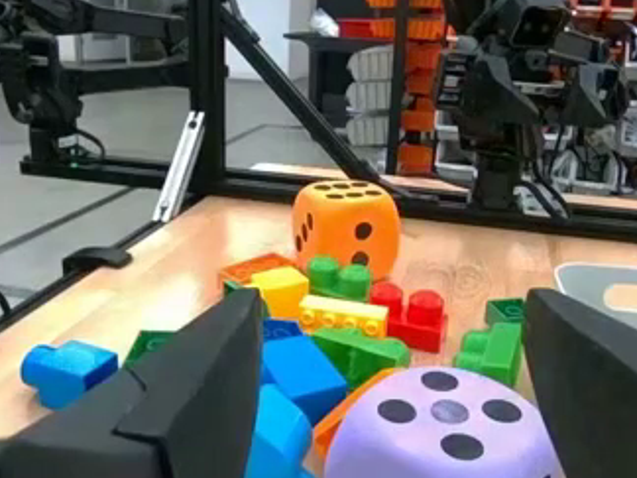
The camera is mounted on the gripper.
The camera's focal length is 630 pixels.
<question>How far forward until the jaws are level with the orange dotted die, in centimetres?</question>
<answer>42.0</answer>
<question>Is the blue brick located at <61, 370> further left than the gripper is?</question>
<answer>yes</answer>
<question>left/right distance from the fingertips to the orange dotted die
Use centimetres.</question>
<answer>left by 0.2</answer>
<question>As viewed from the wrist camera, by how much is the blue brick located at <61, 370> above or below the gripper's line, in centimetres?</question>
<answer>down by 16.9</answer>
